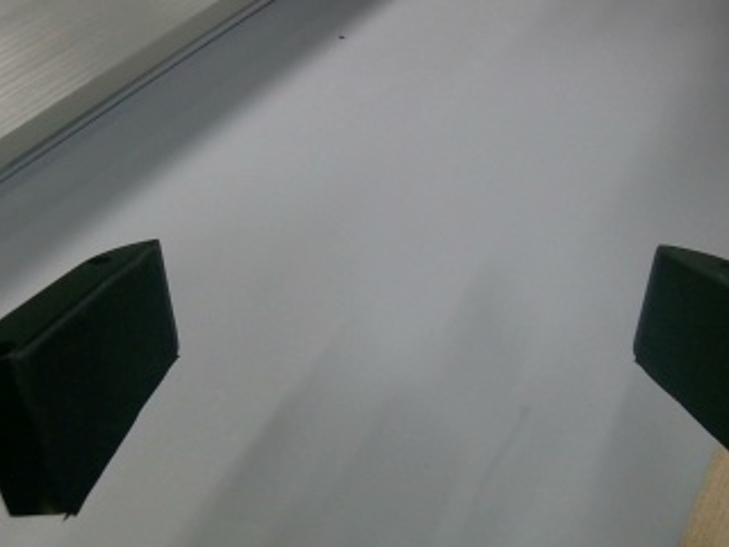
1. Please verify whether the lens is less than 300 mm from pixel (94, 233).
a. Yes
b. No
a
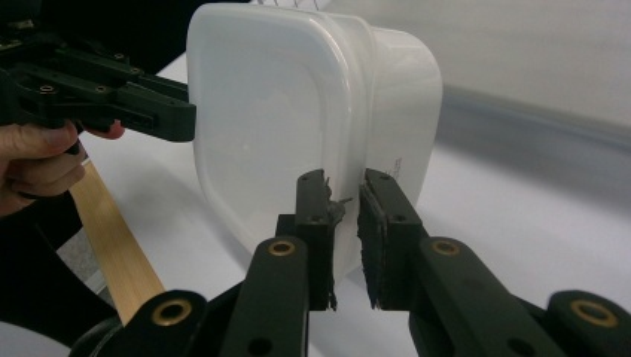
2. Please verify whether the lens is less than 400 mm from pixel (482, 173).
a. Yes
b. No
a
